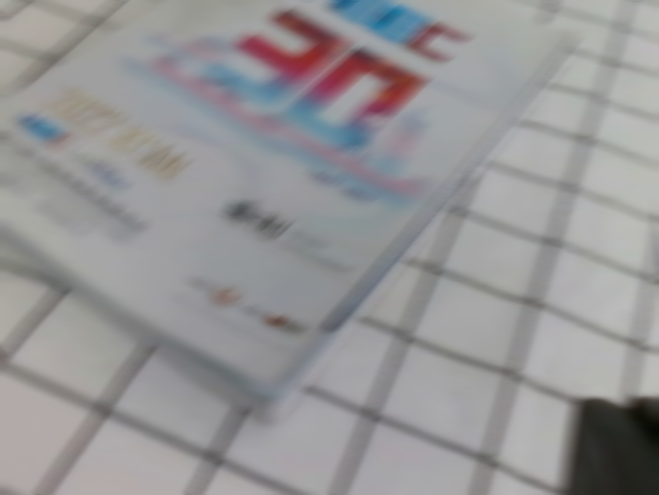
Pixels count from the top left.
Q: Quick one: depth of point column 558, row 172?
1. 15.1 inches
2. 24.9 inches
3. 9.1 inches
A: 1
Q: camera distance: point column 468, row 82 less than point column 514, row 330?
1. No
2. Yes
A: 1
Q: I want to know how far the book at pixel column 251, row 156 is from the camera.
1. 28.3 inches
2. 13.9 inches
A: 2
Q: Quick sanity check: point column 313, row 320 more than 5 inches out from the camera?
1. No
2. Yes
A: 2
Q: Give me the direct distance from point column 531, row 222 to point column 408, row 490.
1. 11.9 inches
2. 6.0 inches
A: 2
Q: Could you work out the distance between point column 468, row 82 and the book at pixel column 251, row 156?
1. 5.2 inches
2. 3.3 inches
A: 1
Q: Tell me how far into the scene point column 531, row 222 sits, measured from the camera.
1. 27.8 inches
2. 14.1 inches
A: 2
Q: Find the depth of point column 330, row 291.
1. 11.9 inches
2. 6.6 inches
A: 1
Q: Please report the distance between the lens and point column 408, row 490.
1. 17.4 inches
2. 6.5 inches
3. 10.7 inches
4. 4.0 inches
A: 3
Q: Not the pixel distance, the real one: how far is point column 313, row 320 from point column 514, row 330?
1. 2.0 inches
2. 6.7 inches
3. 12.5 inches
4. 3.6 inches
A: 4
